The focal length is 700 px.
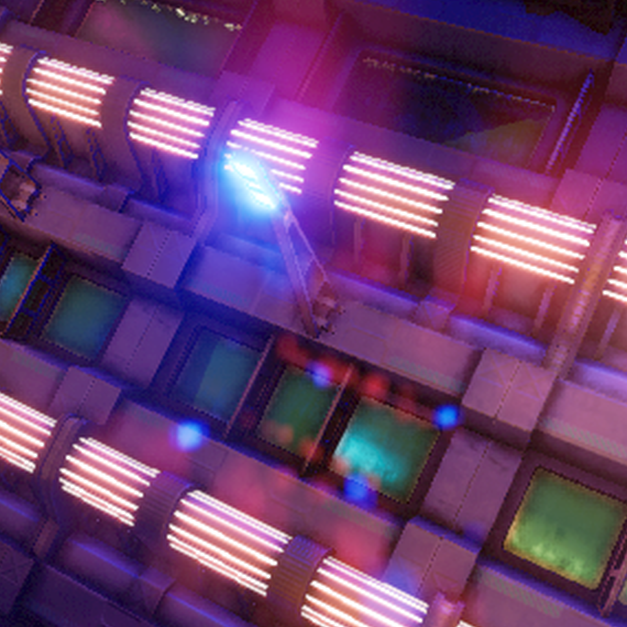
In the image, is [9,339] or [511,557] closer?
[511,557]

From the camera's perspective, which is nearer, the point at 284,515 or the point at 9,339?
the point at 284,515

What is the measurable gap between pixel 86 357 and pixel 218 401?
226 centimetres

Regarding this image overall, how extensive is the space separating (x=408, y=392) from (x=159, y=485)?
128 inches

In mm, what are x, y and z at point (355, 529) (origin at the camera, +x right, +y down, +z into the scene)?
(500, 2576, 8011)

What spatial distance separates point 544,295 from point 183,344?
16.1 ft

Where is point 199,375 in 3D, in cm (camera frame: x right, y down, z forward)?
(-161, 94, 1004)

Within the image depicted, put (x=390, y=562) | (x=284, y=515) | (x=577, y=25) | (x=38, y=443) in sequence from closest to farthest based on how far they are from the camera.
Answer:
(x=390, y=562) → (x=284, y=515) → (x=38, y=443) → (x=577, y=25)

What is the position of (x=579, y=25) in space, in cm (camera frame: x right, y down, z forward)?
(345, -361, 967)

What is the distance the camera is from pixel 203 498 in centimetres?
819

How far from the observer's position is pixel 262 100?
10.4 meters

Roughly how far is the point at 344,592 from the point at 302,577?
49cm

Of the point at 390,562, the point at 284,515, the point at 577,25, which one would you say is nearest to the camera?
the point at 390,562

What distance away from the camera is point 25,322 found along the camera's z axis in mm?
10791

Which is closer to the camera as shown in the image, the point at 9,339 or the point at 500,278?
the point at 500,278

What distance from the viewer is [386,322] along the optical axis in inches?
349

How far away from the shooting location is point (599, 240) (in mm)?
7909

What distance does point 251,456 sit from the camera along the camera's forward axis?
28.6ft

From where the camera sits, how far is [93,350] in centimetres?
1062

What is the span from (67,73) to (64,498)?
606 cm

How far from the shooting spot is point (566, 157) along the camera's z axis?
9631 mm

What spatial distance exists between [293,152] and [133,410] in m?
3.92

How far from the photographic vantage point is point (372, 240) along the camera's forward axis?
30.9 ft
